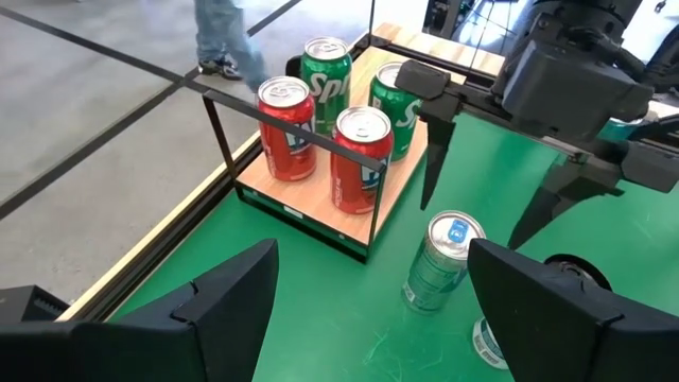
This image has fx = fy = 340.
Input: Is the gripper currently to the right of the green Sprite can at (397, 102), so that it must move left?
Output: no
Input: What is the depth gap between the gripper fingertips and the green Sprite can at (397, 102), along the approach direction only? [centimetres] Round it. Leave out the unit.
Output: 32
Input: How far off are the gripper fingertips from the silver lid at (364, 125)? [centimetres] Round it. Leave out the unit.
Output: 26
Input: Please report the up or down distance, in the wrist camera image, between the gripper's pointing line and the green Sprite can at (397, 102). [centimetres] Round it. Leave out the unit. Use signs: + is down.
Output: -2
